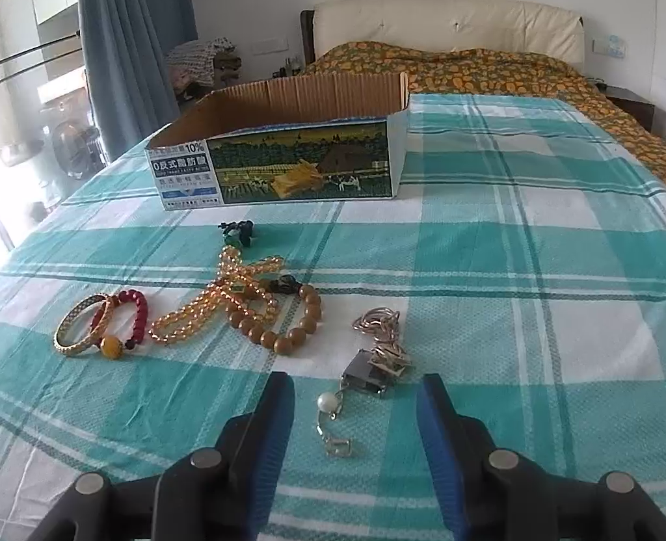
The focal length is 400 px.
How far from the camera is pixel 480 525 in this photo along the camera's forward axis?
0.061 m

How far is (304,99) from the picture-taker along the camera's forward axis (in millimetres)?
529

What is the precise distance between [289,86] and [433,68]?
1681mm

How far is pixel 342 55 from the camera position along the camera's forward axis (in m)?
1.980

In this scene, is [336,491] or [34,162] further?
[34,162]

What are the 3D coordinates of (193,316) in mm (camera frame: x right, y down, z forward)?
(-106, 35, 289)

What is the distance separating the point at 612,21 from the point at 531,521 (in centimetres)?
289.7

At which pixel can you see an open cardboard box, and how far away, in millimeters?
[282, 151], 376 millimeters

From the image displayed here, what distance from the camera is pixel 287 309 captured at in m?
0.284

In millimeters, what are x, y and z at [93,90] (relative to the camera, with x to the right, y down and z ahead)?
(-1127, -839, 1493)

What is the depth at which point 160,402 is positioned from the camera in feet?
0.747

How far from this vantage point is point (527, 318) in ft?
0.798

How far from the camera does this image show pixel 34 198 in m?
2.392

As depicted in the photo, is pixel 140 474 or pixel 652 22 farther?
pixel 652 22

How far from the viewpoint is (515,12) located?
177.1 centimetres

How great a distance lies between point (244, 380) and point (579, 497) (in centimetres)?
20.6

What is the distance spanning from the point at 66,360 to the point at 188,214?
218 millimetres

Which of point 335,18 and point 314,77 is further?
point 335,18
